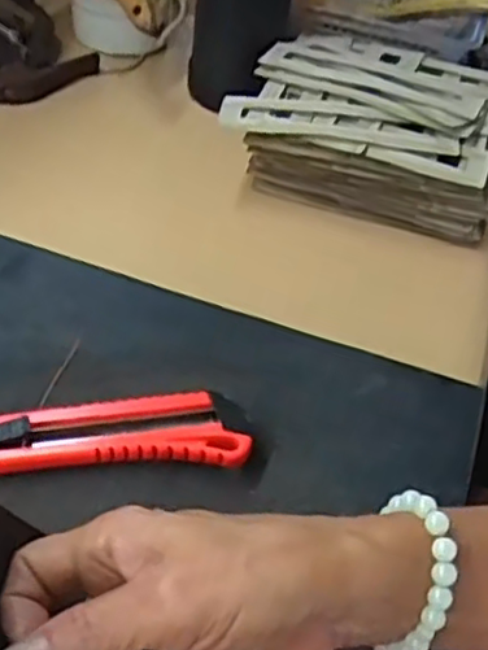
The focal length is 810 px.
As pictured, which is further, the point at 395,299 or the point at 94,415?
the point at 395,299

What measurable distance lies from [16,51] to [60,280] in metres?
0.31

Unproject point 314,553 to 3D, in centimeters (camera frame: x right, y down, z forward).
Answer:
(2.1, 6.9, 24.2)

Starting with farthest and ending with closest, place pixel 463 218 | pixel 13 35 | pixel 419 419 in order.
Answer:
1. pixel 13 35
2. pixel 463 218
3. pixel 419 419

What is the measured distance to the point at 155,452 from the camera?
0.36 m

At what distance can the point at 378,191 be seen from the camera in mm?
547

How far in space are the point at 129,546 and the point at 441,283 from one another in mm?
386

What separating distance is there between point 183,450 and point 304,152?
0.846ft

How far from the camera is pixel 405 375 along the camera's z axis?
0.43m

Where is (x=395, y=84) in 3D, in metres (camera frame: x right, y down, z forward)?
(0.106, -0.168, 0.583)

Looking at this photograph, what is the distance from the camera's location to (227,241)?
0.62 meters

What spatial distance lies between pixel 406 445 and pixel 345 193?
0.22m

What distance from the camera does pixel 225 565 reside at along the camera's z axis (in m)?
0.24

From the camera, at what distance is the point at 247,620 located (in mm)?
229

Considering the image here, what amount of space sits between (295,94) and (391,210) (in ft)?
0.35

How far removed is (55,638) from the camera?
0.23m

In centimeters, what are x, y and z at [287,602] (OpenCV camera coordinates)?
(1.3, 8.1, 23.3)

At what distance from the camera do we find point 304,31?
66.2cm

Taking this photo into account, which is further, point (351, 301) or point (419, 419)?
point (351, 301)

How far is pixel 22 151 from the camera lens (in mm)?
607

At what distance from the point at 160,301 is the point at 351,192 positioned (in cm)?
17.7

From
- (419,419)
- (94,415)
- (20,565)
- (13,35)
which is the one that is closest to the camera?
(20,565)
